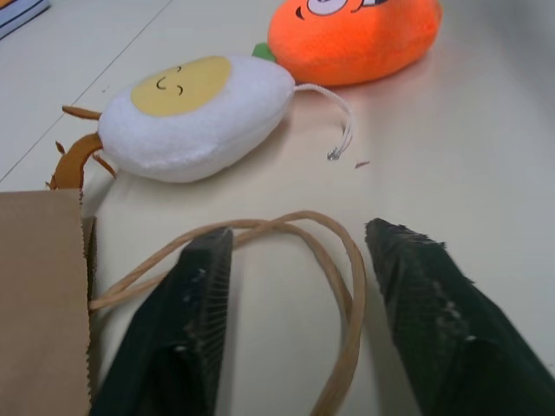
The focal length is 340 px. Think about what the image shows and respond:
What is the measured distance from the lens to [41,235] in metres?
0.134

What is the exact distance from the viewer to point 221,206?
0.150m

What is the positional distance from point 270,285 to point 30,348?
75 mm

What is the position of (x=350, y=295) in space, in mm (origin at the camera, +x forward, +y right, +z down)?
(109, 24, 27)

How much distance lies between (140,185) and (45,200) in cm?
4.2

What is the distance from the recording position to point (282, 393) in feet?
0.306

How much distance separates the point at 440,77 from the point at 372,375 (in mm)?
153

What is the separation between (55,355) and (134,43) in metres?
0.300

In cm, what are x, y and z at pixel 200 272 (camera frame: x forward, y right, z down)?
(7.9, -1.7, 1.4)

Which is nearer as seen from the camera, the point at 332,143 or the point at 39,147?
the point at 332,143

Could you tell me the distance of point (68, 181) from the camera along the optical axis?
164 millimetres

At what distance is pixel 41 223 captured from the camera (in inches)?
5.44

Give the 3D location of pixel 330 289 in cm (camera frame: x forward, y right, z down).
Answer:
(11.0, 1.8, 2.5)

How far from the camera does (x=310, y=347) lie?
100 millimetres

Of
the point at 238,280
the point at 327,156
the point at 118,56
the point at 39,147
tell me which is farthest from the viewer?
the point at 118,56

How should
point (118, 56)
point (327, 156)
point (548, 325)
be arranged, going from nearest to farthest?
point (548, 325) < point (327, 156) < point (118, 56)

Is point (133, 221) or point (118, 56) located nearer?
point (133, 221)

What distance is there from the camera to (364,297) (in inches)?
4.00

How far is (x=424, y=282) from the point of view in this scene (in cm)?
7.0

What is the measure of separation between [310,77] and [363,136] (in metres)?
0.048

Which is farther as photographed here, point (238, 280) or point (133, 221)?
point (133, 221)

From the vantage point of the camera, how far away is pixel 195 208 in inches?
6.04

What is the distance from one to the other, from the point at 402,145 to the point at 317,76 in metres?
0.062
